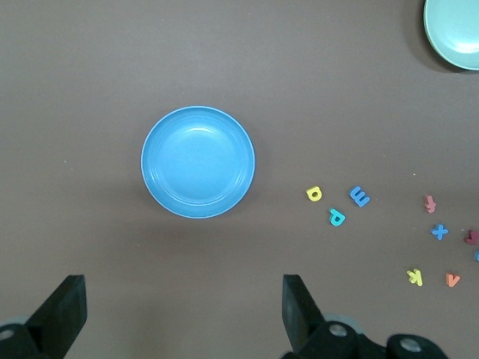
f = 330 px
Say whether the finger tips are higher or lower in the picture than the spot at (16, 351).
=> In the picture, the finger tips appear higher than the spot at (16, 351).
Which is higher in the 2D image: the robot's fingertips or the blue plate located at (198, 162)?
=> In the 2D image, the blue plate located at (198, 162) appears higher than the robot's fingertips.
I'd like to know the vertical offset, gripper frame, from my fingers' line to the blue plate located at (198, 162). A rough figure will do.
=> 13mm up in the wrist view.
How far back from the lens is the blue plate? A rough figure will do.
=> About 601mm.
